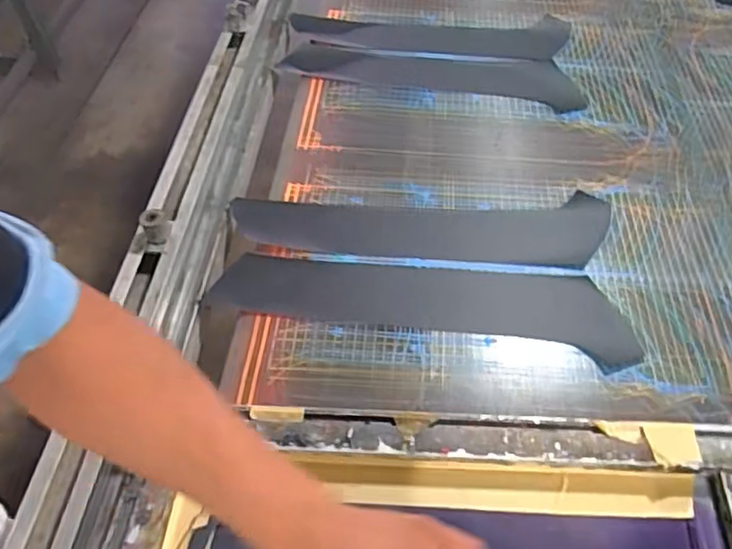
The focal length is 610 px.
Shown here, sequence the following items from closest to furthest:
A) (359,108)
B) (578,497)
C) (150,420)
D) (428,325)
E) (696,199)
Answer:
1. (150,420)
2. (578,497)
3. (428,325)
4. (696,199)
5. (359,108)

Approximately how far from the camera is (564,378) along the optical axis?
23.27 inches

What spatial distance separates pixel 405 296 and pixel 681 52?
0.653m

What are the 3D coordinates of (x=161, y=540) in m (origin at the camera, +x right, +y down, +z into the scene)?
(-0.155, 0.204, 0.510)

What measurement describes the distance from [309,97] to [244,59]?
119mm

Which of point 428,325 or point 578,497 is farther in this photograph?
point 428,325

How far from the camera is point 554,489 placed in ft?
1.741

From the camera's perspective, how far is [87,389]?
37.0 centimetres

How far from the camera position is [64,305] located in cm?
37.6

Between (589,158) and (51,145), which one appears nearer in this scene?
(589,158)

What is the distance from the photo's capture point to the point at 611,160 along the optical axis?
0.772 metres

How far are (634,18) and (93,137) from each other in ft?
5.648

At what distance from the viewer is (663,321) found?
62.6 cm

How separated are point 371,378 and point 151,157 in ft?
5.302

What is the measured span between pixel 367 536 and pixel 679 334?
0.413 meters

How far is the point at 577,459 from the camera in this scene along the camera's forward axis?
523 mm

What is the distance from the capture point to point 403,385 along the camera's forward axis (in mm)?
594

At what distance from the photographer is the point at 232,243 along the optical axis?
2.297 feet

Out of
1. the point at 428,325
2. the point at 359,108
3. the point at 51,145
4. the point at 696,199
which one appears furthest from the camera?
the point at 51,145

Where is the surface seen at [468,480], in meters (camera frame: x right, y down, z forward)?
(0.091, 0.177, 0.539)

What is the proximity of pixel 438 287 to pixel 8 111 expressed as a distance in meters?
1.885

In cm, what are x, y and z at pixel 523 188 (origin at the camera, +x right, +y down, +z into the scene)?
(19.9, -10.9, 74.8)

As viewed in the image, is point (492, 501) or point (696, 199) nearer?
point (492, 501)
